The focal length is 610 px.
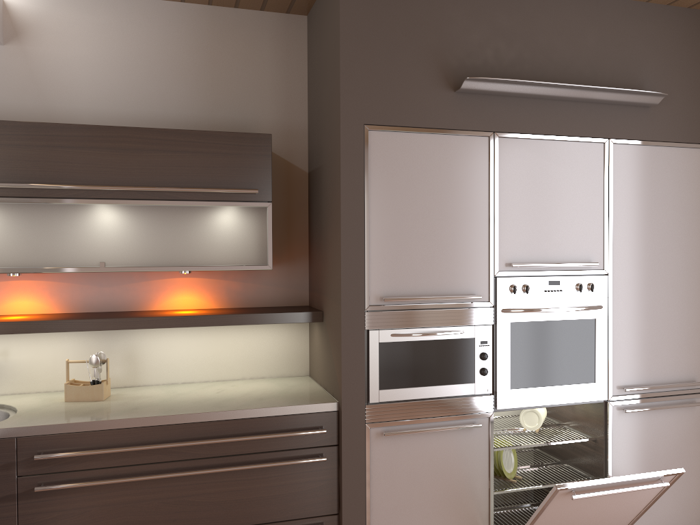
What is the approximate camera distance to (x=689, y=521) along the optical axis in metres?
3.00

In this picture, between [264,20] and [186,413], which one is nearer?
[186,413]

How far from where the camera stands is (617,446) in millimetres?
2872

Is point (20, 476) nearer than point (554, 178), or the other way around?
point (20, 476)

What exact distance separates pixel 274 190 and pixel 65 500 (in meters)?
1.59

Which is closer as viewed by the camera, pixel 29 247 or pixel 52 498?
pixel 52 498

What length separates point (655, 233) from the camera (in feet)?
9.56

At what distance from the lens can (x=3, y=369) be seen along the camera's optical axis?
265 cm

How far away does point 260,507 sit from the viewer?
242cm

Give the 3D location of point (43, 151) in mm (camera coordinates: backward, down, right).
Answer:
(-2402, -440, -1215)

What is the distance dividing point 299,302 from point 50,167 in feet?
4.15

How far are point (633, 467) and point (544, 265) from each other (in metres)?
1.10

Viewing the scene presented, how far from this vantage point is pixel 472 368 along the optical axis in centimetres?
264

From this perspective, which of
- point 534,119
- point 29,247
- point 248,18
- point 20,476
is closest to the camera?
point 20,476

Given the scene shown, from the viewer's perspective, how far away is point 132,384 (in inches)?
111

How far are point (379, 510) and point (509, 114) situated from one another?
5.87 feet

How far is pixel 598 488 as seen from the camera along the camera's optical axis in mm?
2348

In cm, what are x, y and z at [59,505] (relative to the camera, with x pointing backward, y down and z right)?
(-221, 89, -106)

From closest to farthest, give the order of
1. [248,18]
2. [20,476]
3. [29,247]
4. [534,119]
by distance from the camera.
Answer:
[20,476] < [29,247] < [534,119] < [248,18]

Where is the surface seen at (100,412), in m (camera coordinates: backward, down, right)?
(-2.36, 0.59, -0.97)

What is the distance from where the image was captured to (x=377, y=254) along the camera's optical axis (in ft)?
8.25

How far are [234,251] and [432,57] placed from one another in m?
1.18

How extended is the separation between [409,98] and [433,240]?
0.61 meters
